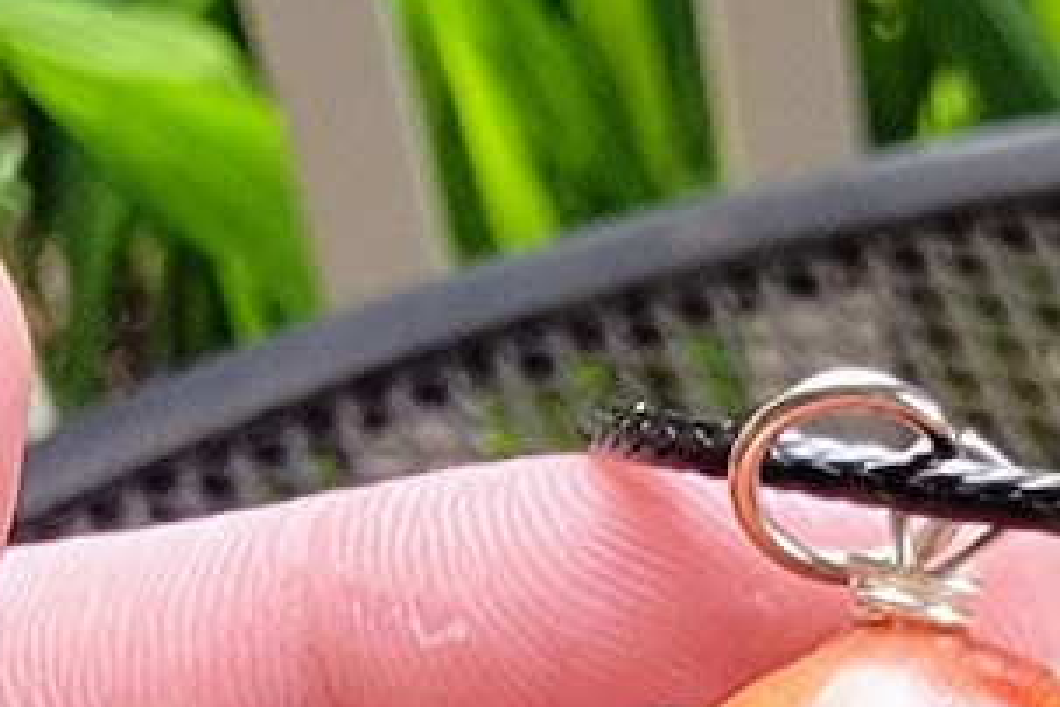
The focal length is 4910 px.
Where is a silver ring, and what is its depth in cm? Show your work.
Location: (911, 540)
Endpoints: (771, 397), (963, 614)
Span in the image = √((963 − 771)² + (614 − 397)²) = 290 px
Physical span ≈ 1.0 cm
Distance = focal length × physical span ÷ span in the image = 4910 × 1.0 ÷ 290 = 16.9 cm
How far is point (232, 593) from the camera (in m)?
0.196
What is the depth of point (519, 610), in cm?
19.1
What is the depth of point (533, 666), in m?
0.190
